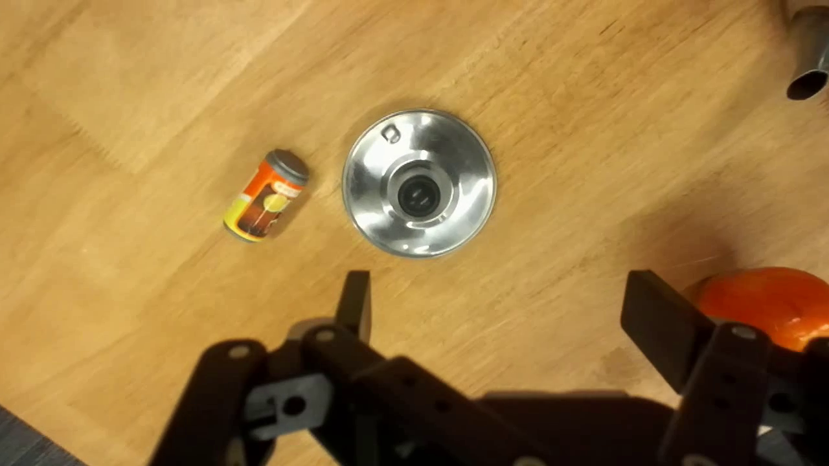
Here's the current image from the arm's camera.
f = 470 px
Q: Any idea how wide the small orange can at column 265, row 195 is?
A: About 2.5 cm
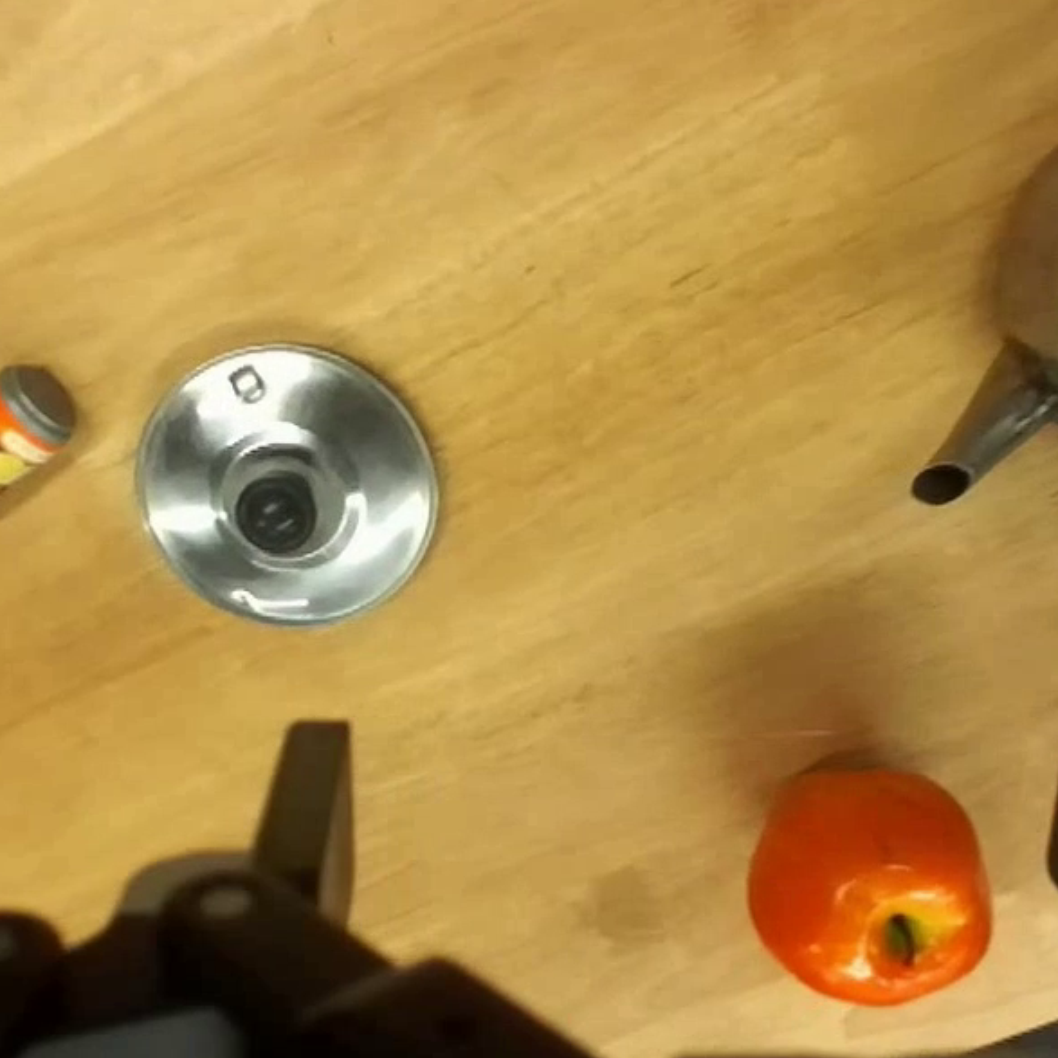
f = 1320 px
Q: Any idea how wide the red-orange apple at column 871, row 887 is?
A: About 7.4 cm
